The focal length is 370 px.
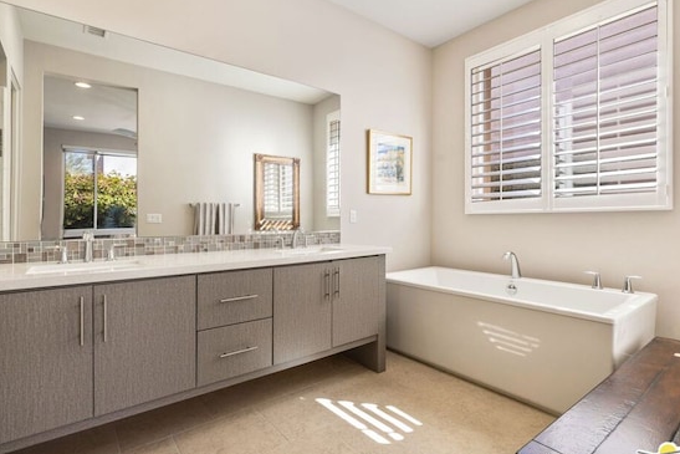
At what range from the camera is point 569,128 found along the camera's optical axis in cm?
268

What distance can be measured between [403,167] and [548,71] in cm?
139

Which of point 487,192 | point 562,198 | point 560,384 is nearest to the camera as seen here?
point 560,384

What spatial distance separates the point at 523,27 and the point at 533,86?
0.52 metres

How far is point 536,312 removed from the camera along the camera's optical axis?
2152mm

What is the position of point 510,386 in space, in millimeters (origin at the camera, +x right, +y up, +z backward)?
(1047, -975, -2266)

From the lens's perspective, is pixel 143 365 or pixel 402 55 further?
pixel 402 55

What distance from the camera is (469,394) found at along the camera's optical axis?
2340 mm

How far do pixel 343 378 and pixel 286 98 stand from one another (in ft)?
6.73

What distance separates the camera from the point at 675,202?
2.24 metres

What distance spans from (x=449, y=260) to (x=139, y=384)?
9.24ft

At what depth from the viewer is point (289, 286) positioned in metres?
2.15

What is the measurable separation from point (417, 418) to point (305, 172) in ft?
6.01

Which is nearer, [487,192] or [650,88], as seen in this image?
[650,88]

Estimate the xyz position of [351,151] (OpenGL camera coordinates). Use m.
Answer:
(0.10, 0.64, -3.11)

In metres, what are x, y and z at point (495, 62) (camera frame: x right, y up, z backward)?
(1.37, 1.44, -3.19)

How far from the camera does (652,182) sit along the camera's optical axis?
91.2 inches

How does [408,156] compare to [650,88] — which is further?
[408,156]

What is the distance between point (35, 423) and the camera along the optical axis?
145 cm

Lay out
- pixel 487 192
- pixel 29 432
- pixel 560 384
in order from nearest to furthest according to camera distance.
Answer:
pixel 29 432 → pixel 560 384 → pixel 487 192

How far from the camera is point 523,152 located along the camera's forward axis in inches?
118

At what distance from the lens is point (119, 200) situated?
84.6 inches

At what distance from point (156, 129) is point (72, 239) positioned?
0.75 m
